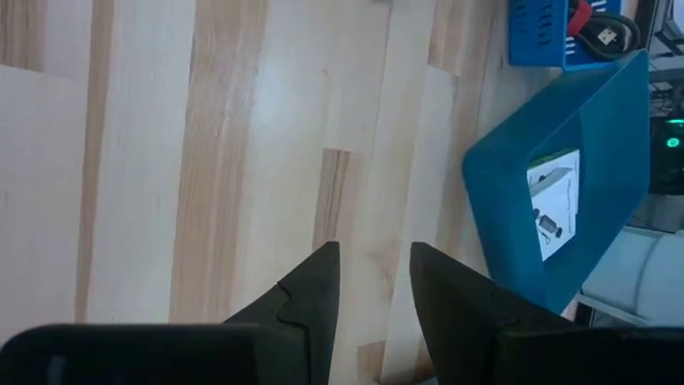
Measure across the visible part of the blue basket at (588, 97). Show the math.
Real size ≈ 28.8 cm
Edges: (488, 269), (642, 51)
Size in the image = sqrt((642 - 488)^2 + (269 - 51)^2) = 267 px
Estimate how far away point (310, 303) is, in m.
0.066
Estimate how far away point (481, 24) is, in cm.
31.4
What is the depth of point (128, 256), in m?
0.185
